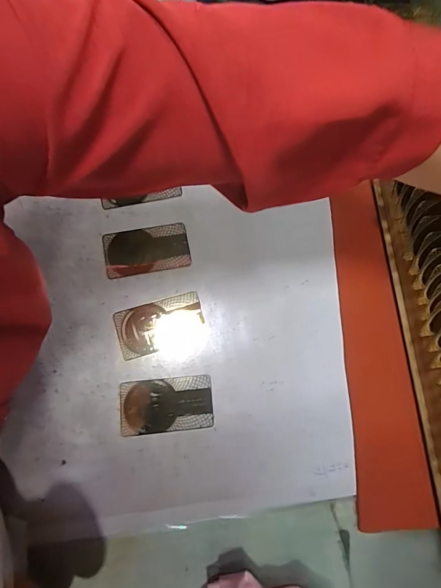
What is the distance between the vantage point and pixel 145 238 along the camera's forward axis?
38.9 cm

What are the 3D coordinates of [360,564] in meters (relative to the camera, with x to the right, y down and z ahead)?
(0.131, 0.253, 0.351)

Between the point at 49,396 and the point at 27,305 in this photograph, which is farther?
the point at 49,396

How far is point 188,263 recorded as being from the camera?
385mm

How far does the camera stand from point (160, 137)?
0.495 feet

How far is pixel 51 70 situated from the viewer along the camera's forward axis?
122 millimetres

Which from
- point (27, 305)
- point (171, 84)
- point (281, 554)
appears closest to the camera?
point (171, 84)

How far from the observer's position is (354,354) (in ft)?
1.231

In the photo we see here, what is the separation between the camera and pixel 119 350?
0.364 m

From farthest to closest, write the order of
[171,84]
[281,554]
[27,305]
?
[281,554], [27,305], [171,84]

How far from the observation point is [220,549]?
1.119 feet

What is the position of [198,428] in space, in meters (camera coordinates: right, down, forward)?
(-0.021, 0.127, 0.353)

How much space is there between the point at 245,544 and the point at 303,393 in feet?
0.475

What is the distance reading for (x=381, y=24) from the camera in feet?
0.497

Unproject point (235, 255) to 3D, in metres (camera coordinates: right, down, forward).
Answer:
(0.016, -0.043, 0.393)

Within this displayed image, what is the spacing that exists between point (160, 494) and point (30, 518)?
112mm

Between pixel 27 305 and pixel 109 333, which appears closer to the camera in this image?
pixel 27 305

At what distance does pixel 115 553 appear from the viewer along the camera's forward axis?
1.107 ft

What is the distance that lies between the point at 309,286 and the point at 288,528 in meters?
0.232

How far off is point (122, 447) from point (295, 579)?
19.5cm

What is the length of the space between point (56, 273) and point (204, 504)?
263 mm

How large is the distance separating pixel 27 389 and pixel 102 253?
0.147 metres
